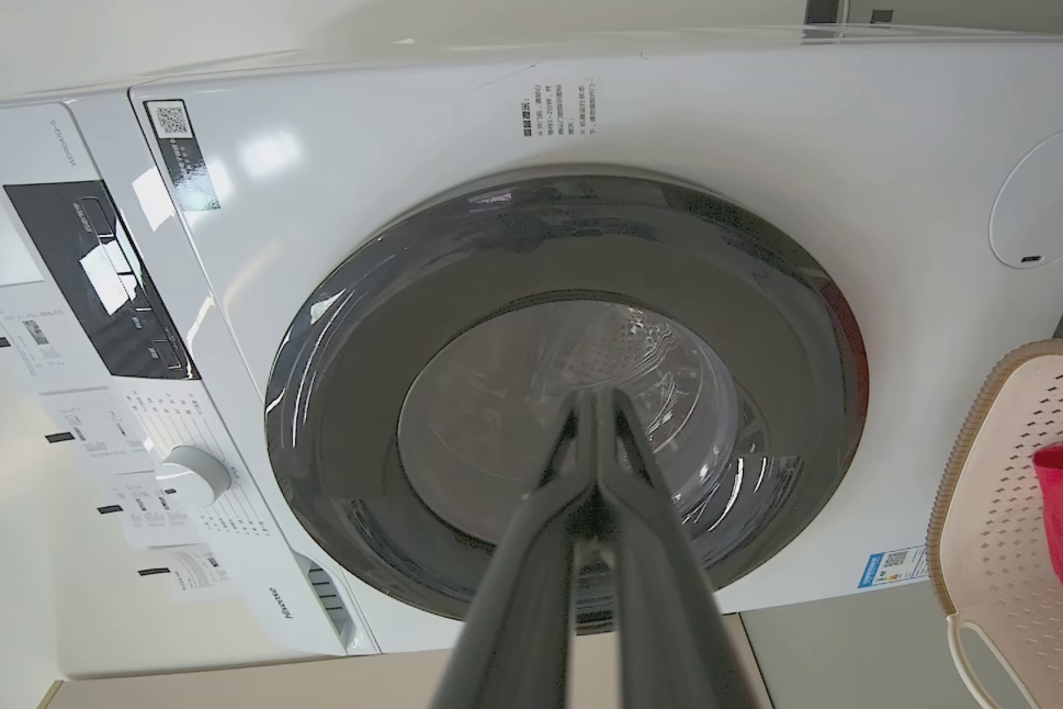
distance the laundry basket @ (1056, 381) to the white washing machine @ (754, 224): 11 in.
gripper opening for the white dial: 2 in.
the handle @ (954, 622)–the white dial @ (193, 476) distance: 28 in.
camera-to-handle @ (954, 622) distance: 19 in.
